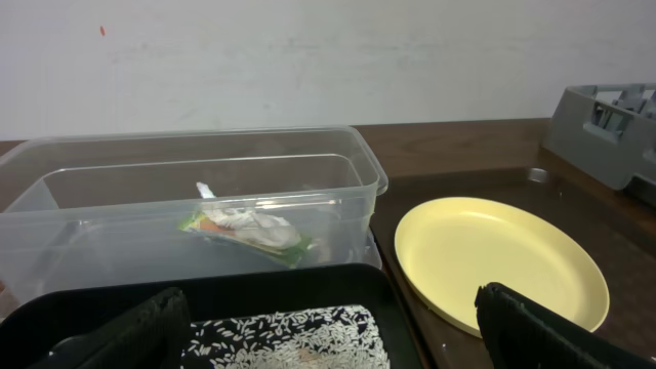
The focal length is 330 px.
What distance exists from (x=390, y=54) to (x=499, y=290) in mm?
551

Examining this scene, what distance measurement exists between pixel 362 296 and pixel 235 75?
0.420 metres

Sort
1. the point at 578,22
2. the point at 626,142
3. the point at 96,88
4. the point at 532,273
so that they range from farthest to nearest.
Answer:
the point at 578,22
the point at 96,88
the point at 626,142
the point at 532,273

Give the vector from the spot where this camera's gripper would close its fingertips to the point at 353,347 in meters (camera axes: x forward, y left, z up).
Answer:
(0.155, -0.018, -0.089)

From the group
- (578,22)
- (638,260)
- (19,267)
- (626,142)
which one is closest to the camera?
(19,267)

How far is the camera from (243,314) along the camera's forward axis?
26.9 centimetres

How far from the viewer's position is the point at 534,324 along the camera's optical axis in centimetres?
6.7

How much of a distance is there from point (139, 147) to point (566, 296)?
425 millimetres

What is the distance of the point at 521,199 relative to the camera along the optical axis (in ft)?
1.402

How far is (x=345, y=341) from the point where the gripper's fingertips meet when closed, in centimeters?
18.1

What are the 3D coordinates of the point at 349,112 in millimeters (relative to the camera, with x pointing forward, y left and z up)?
(610, -33, 133)

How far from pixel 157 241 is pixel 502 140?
1.870 ft

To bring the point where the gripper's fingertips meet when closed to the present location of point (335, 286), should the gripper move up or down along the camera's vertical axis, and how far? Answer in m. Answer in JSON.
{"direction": "down", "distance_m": 0.049}

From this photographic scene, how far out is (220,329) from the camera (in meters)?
0.260

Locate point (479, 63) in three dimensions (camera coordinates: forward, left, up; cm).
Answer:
(60.8, -27.2, 22.4)

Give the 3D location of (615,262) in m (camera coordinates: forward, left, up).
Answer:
(0.335, -0.290, -0.079)

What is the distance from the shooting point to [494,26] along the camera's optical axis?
1.897 feet

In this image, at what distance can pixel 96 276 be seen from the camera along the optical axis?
25.7 cm

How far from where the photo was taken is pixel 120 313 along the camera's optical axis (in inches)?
9.85

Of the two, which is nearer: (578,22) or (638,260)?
(638,260)

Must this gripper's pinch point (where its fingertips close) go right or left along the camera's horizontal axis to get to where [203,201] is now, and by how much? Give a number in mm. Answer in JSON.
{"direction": "left", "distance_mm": 89}

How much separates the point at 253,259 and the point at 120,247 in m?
0.098

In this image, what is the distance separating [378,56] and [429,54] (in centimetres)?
9.4

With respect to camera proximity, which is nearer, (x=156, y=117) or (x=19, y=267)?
(x=19, y=267)

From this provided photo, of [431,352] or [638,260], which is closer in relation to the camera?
[431,352]

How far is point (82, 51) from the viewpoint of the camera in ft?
1.587

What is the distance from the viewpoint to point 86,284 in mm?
259
